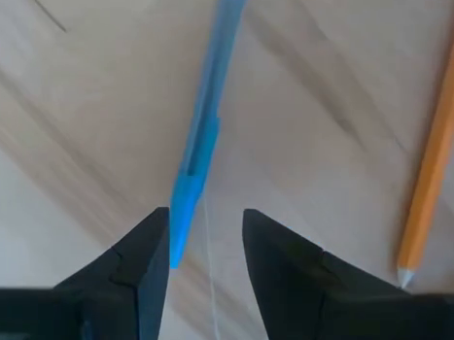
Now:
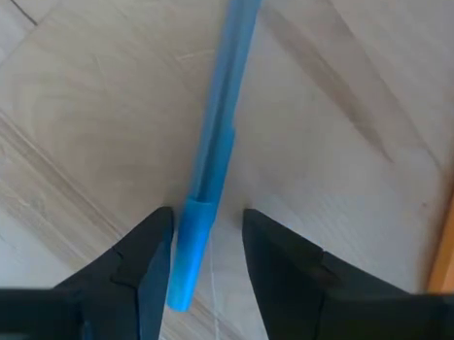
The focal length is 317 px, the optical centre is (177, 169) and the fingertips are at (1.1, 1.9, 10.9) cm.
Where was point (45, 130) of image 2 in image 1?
[68, 116]
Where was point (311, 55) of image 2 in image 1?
[292, 55]
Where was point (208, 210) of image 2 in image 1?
[197, 181]
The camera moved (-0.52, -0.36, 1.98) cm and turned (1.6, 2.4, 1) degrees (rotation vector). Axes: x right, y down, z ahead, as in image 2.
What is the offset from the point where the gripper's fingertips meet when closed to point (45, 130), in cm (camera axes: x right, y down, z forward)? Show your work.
Same point in image 1: (68, 116)
Lens distortion: small
Corrected for the turn = (68, 116) rotated by (-1.6, -2.4, -1) degrees = (53, 126)
Parallax in x = 53 - 45 = 8 px, too small to triangulate
Depth by eye: about 9.8 cm
Right of the camera = (x - centre x) * depth / focal length = (45 - 177) * 9.8 / 317 = -4.1 cm
Down from the camera = (y - centre y) * depth / focal length = (130 - 169) * 9.8 / 317 = -1.2 cm
Offset = (right, down, depth) - fingertips = (-4.1, -1.2, 9.8) - (1.1, 1.9, 10.9) = (-5.2, -3.1, -1.1) cm
Is that point where the fingertips would close? no
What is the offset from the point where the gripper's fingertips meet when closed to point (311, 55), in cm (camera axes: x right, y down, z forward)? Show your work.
Same point in image 1: (292, 55)
Lens distortion: small
Corrected for the turn = (292, 55) rotated by (-1.6, -2.4, -1) degrees = (274, 65)
Parallax in x = 274 - 311 = -37 px
Pixels from centre = 274 - 177 = 97 px
Depth = (focal length * move right - pixels from centre * move ahead) / parallax = (317 * (-0.52) - 97 * 1.98) / (-37) = (-164.84 - 192.06) / (-37) = -356.9 / (-37) = 9.6 cm
Right of the camera = (x - centre x) * depth / focal length = (311 - 177) * 9.6 / 317 = 4.1 cm
Down from the camera = (y - centre y) * depth / focal length = (55 - 169) * 9.6 / 317 = -3.5 cm
Offset = (right, down, depth) - fingertips = (4.1, -3.5, 9.6) - (1.1, 1.9, 10.9) = (3.0, -5.4, -1.3) cm
Is that point where the fingertips would close? no
